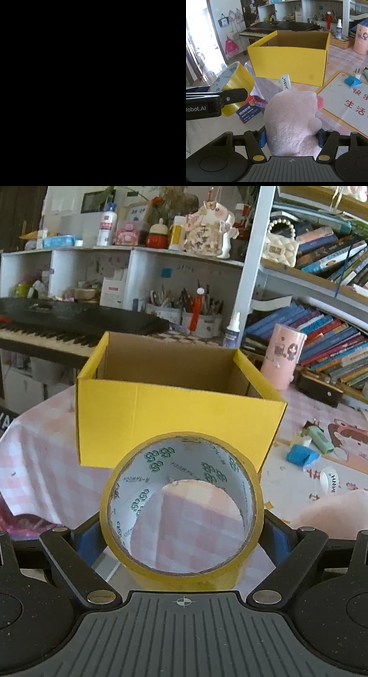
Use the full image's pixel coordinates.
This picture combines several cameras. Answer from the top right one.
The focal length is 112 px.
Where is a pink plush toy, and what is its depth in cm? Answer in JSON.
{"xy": [293, 119], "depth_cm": 10.3}
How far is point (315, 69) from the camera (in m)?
0.28
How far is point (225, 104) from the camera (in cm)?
12.0
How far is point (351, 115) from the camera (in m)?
0.25
